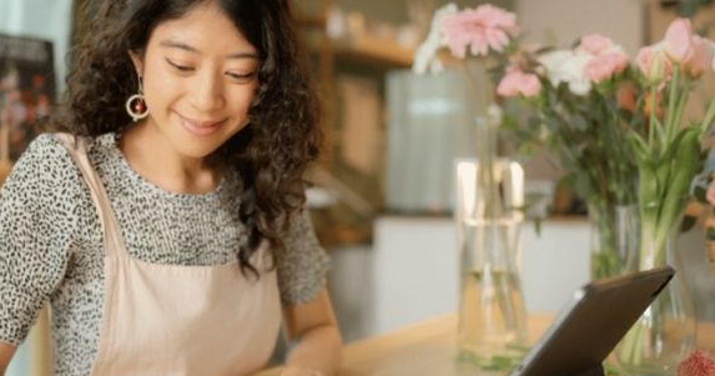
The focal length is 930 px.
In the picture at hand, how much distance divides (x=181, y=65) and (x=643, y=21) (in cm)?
403

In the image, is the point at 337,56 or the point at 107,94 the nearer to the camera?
the point at 107,94

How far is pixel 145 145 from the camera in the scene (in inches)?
48.2

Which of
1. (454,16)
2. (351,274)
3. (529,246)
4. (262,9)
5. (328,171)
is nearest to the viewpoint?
(262,9)

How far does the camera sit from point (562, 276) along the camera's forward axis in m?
2.20

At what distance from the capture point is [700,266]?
1.87 m

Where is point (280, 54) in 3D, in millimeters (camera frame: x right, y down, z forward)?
(-97, -168, 1163)

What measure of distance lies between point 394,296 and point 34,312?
4.93ft

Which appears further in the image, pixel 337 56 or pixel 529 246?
pixel 337 56

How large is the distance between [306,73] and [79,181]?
36 centimetres

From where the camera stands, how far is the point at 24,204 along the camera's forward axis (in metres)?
1.07

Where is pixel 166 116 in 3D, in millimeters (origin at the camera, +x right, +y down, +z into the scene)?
(-230, -86, 1110)

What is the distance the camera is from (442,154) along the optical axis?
2.77 m

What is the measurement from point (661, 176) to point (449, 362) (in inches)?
16.3

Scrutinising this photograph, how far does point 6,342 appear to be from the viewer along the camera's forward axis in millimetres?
1039

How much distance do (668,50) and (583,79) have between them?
12cm

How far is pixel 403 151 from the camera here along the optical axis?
283 cm

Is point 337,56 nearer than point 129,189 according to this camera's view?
No

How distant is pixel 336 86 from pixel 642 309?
92.6 inches

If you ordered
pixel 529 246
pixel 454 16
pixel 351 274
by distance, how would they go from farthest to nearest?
pixel 351 274 → pixel 529 246 → pixel 454 16

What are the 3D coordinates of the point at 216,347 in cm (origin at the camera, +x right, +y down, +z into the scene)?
(-18, 21, 119)

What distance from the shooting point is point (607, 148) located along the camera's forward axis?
134 cm

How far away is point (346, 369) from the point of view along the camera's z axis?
1365mm
